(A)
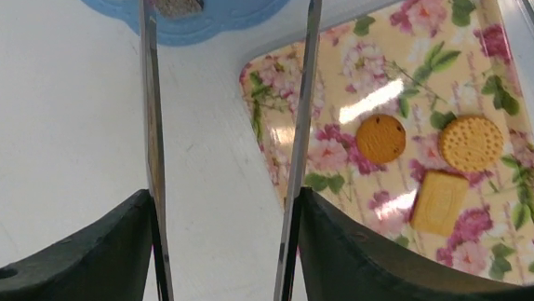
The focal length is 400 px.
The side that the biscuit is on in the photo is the right.
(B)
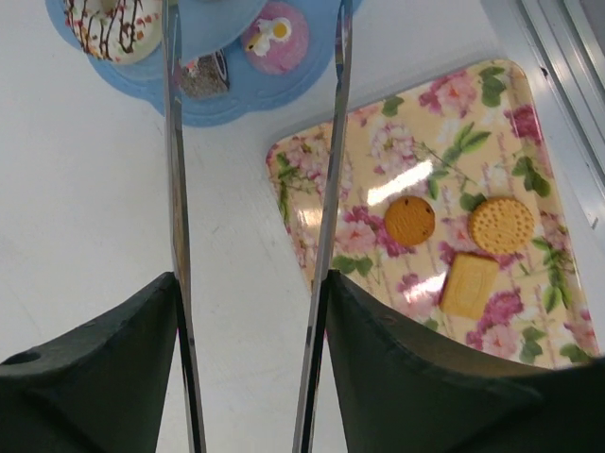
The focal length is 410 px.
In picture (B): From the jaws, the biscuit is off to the right as seen in the photo.
